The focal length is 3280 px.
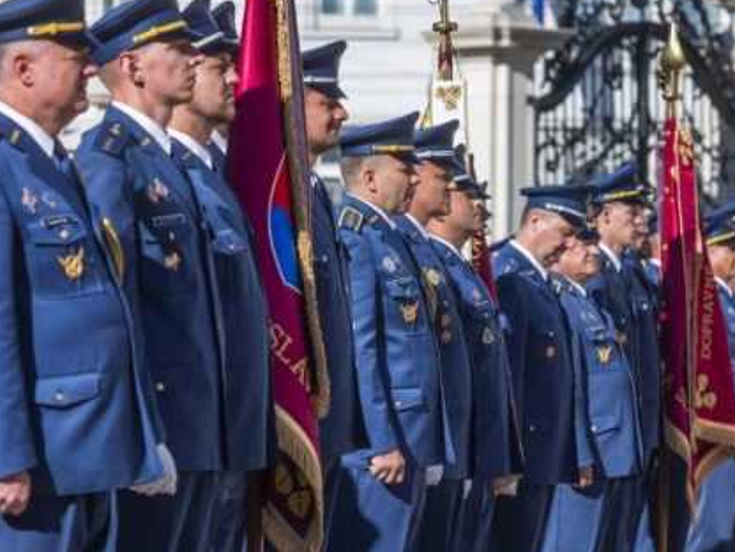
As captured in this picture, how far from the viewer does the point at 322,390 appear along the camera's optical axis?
27.2 feet

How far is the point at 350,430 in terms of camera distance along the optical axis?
9.19m

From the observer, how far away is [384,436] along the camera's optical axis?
9236 mm

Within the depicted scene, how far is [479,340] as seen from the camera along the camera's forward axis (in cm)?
1019

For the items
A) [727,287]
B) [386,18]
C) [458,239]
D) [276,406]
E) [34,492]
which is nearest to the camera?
[34,492]

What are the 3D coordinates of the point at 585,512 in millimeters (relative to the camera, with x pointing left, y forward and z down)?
(-775, 11652, 837)

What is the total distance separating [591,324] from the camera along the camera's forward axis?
38.5 ft

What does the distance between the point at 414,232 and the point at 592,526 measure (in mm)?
2189

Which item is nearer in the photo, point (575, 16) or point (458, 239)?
point (458, 239)

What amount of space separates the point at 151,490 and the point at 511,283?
428 centimetres

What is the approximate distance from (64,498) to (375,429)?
2.50 metres

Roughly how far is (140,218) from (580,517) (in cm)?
453

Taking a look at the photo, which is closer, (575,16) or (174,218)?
(174,218)

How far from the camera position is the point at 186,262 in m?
7.47

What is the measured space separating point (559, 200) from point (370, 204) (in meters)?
2.01

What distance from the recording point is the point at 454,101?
12340mm

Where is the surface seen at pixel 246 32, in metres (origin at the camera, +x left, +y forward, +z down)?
(0.31, 8.33, -0.62)

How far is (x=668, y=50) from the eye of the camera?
13952 millimetres

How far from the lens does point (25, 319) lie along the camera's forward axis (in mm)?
6898

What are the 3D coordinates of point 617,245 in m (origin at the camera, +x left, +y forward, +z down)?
(-0.96, 12.62, -0.12)

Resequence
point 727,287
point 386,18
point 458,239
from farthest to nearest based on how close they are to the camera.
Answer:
point 386,18 → point 727,287 → point 458,239

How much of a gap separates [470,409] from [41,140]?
3.25 meters

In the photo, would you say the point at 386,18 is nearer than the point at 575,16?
No
